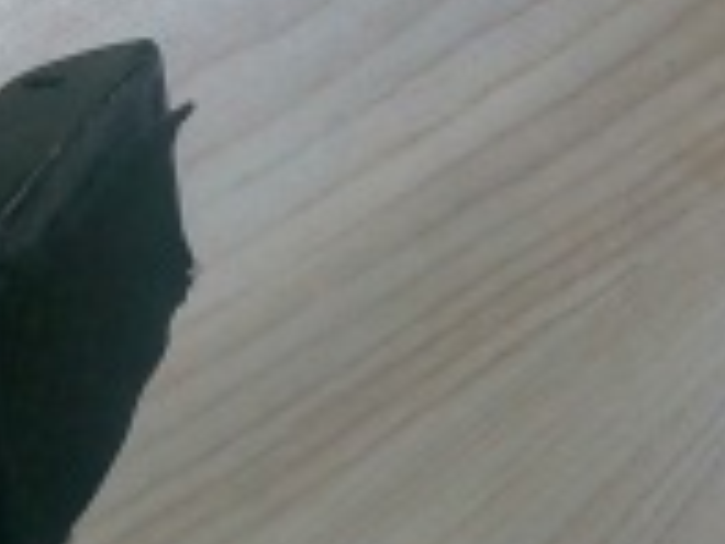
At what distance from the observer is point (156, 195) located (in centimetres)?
10.5

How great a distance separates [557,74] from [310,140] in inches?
1.70

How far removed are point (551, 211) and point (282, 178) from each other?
0.045 meters

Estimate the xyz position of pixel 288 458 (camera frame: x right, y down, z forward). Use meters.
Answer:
(-0.011, 0.030, 0.200)

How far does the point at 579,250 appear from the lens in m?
0.197

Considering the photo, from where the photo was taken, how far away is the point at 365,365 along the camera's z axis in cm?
19.9

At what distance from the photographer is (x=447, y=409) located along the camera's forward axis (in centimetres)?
19.8

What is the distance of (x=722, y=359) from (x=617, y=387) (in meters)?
0.018

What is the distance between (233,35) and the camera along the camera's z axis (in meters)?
0.205

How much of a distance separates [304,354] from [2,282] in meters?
0.124

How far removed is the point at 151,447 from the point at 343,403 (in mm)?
31

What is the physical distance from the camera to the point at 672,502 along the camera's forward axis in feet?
0.633

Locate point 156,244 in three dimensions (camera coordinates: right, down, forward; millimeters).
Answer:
(-17, -3, 106)

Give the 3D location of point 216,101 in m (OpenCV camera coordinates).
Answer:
(-0.024, -0.029, 0.205)

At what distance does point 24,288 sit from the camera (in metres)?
0.081

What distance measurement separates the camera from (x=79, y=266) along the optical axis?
89 millimetres

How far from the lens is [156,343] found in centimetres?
10.5
